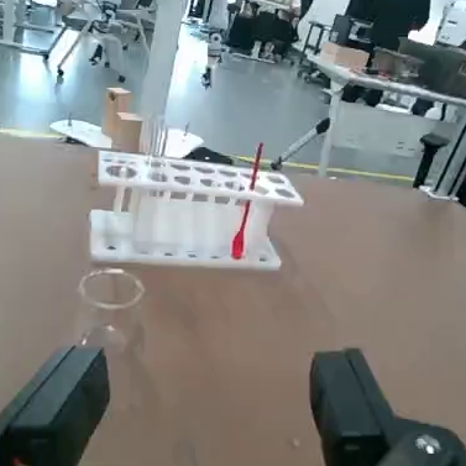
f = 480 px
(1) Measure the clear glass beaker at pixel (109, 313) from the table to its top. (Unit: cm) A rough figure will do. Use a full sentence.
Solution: In this pose, the height of the clear glass beaker at pixel (109, 313) is 6 cm.
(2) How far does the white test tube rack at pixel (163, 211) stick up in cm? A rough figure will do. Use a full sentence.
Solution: In this pose, the height of the white test tube rack at pixel (163, 211) is 10 cm.
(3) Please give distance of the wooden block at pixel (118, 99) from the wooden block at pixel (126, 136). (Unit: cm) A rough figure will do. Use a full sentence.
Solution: The distance separating the wooden block at pixel (118, 99) and the wooden block at pixel (126, 136) is roughly 36 cm.
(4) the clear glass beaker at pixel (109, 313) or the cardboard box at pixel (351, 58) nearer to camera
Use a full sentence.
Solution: In this photo, of the clear glass beaker at pixel (109, 313) and the cardboard box at pixel (351, 58), the one closer to the camera is the clear glass beaker.
